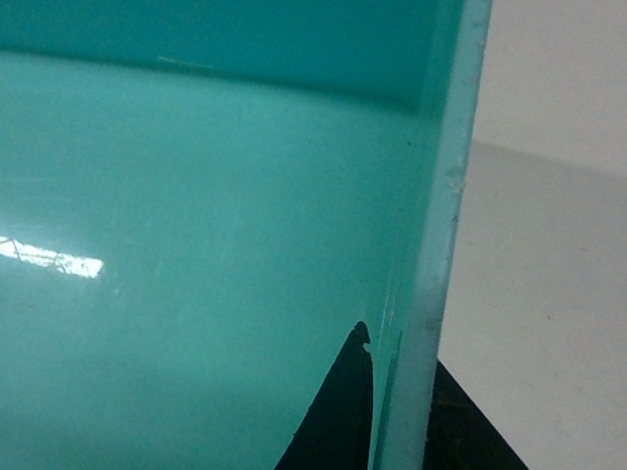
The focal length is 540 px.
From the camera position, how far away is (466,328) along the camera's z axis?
7.22 inches

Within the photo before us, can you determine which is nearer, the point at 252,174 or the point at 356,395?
the point at 356,395

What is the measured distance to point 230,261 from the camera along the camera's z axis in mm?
171

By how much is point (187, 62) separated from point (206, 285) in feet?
0.25

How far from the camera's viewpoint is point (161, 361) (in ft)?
0.55

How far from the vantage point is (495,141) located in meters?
0.21

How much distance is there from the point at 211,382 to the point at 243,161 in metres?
0.07

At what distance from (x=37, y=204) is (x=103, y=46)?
59mm

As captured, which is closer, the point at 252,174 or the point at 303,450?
the point at 303,450

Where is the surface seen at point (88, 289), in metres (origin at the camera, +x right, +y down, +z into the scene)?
(-0.071, 0.017, 0.175)

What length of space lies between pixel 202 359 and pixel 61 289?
0.05 metres

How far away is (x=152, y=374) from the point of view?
166mm

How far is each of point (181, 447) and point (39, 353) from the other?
0.06m

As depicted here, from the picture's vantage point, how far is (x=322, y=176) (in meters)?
0.17

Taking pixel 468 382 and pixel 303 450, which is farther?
pixel 468 382

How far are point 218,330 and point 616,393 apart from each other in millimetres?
130

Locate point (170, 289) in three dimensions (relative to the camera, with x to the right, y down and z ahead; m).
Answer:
(-0.044, 0.017, 0.171)

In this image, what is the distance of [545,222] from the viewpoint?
19.3 centimetres

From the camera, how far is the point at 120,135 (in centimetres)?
18.6

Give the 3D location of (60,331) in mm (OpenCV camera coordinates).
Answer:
(-79, 30, 174)

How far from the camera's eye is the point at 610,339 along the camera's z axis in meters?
0.18
